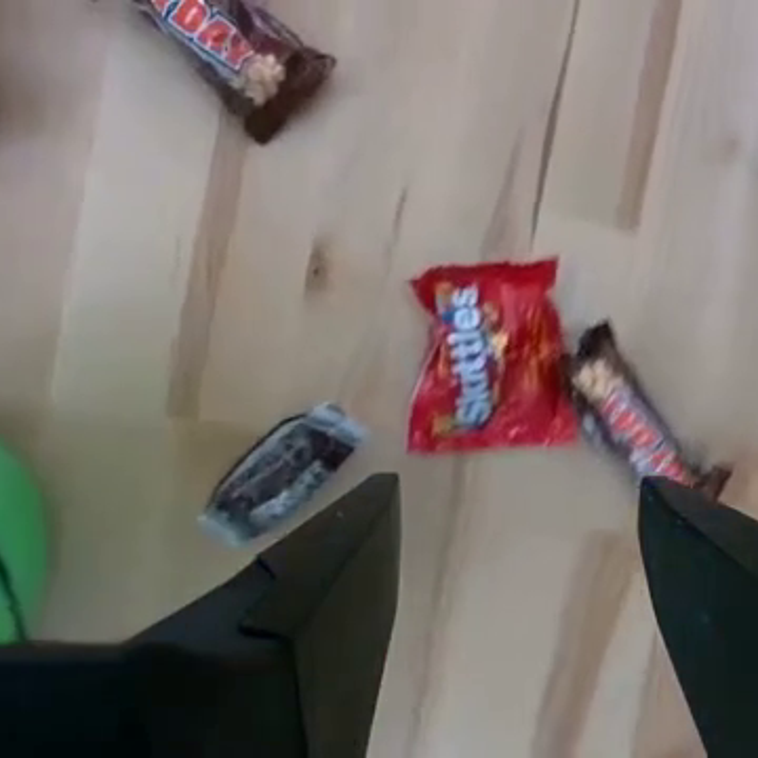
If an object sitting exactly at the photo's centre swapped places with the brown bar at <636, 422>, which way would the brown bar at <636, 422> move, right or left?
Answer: left
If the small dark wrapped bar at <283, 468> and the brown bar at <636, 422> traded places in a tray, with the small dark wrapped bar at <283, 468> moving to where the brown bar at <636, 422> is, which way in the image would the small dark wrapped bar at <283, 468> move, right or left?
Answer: right
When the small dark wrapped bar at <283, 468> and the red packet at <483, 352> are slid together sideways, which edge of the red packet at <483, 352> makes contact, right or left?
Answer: left
